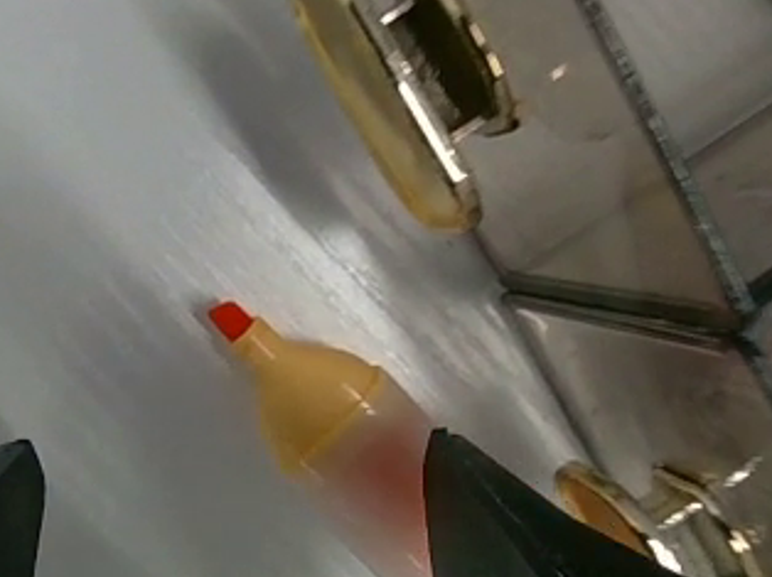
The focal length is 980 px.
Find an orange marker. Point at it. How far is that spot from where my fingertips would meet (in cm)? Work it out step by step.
Where the fingertips would meet: pixel (231, 459), depth ≈ 14.9 cm
Orange marker: pixel (345, 430), depth ≈ 16.3 cm
Forward = object depth - fingertip depth = 16.3 - 14.9 = 1.4 cm
Right of the fingertips ≈ 1.9 cm
Down from the fingertips ≈ -0.3 cm
Distance = √(forward² + right² + down²) = √(1.4² + 1.9² + (-0.3)²) = 2.4 cm
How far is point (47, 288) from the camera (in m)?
0.155
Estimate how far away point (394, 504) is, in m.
0.167
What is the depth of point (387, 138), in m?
0.125
